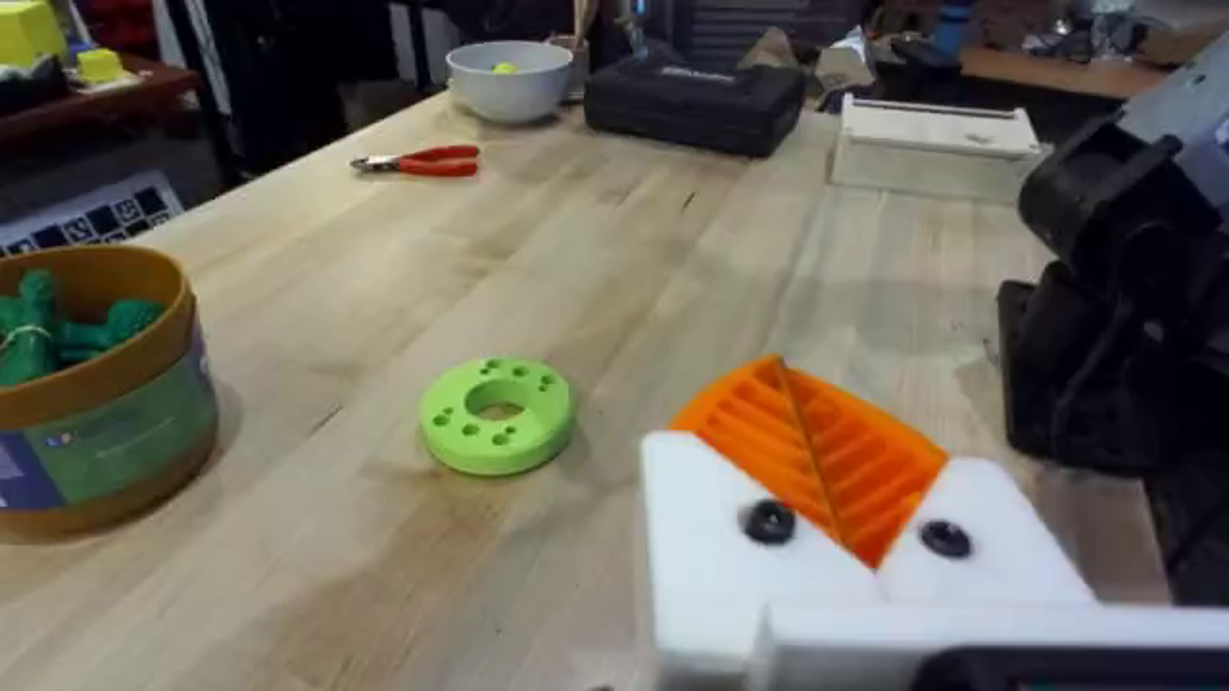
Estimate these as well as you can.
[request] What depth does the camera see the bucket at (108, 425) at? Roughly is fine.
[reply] 32cm
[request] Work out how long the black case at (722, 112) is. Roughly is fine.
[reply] 25cm
